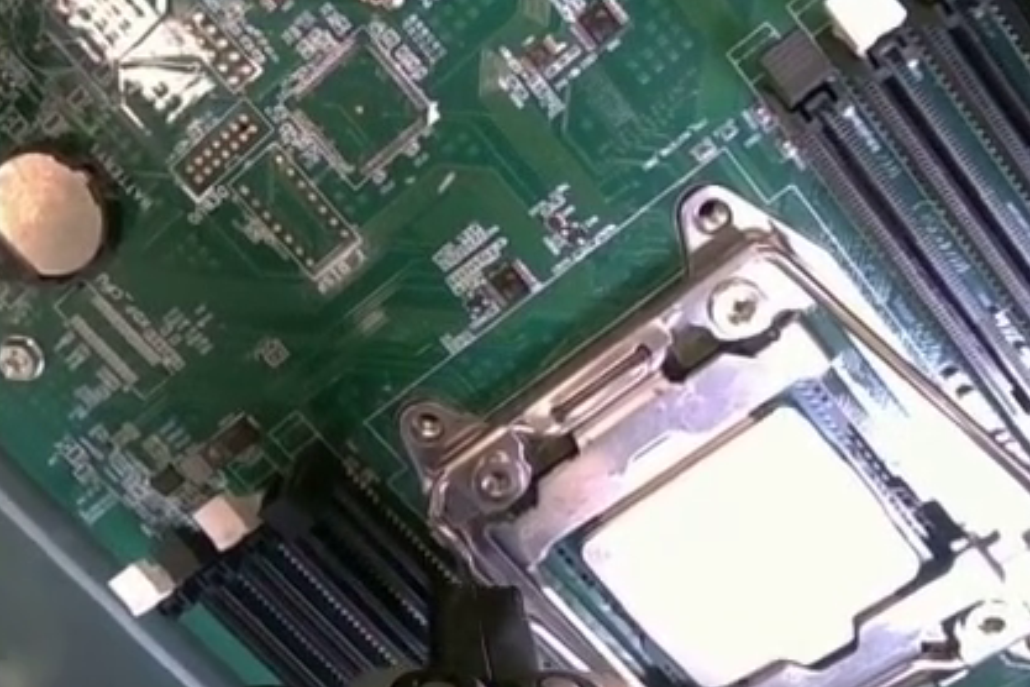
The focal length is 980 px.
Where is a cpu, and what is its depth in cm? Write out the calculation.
Position in the image: (754, 537)
Opposite edges: (652, 636), (863, 481)
Apparent size = sqrt((863 - 652)^2 + (636 - 481)^2) = 262 px
Physical size: about 4.2 cm
Distance from the camera = focal length * physical size / apparent size = 980 * 4.2 / 262 = 15.7 cm
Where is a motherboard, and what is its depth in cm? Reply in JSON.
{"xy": [431, 107], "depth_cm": 14.5}
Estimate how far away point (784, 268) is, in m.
0.142
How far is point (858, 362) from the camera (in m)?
0.148
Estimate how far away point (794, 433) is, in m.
0.148
